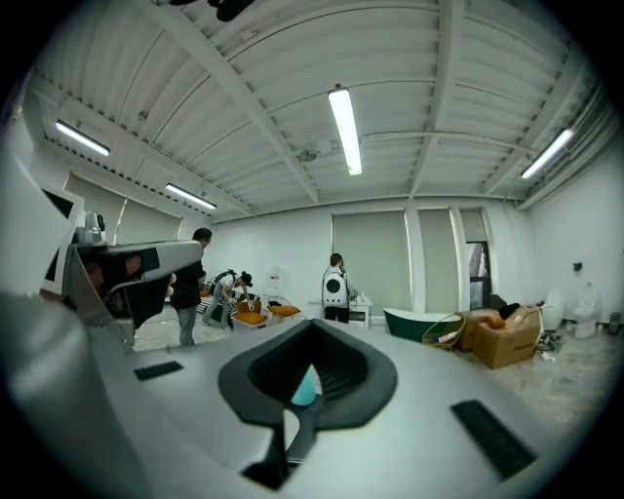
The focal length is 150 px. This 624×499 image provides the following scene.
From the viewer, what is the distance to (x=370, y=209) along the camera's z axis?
2874 millimetres

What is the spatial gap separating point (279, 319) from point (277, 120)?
319.8 cm

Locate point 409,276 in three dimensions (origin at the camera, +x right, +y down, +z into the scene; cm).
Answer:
(185.8, 53.6, 245.7)

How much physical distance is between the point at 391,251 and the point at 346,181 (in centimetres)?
159.3

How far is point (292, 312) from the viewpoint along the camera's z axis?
2.511 m

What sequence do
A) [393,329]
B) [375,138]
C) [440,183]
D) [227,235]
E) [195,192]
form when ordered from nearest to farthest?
[375,138] < [393,329] < [440,183] < [195,192] < [227,235]

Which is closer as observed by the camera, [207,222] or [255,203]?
[255,203]

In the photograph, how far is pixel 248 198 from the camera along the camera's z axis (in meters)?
3.284

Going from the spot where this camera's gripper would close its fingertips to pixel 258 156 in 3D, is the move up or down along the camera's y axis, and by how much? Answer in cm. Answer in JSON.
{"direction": "up", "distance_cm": 146.8}

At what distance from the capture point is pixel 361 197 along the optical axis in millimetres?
2714

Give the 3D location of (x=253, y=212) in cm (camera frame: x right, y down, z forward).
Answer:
(-155.9, -93.4, 371.9)

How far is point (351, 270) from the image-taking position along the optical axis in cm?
284.6

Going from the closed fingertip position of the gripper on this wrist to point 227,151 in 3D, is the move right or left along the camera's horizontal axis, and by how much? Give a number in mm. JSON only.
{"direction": "left", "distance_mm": 1265}

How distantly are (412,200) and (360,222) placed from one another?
1.194 meters

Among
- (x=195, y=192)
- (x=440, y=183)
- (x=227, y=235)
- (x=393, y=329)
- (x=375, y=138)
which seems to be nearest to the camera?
(x=375, y=138)

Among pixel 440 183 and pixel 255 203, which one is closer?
pixel 440 183

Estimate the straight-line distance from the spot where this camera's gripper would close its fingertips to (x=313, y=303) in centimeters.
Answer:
235.7

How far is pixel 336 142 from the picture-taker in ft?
4.836

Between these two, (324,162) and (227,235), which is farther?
(227,235)

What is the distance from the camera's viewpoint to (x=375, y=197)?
8.615 ft

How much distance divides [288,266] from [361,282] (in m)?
1.579

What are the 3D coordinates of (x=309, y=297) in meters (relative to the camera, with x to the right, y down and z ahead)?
(-0.040, 1.014, 2.905)

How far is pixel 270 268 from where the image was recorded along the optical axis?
319.5 centimetres

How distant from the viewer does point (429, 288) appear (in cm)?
221.0

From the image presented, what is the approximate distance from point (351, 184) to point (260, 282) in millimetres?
2931

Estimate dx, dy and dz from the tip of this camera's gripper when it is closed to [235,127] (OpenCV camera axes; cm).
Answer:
(-95.2, -157.9, 131.9)

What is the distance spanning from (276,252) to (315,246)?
0.963m
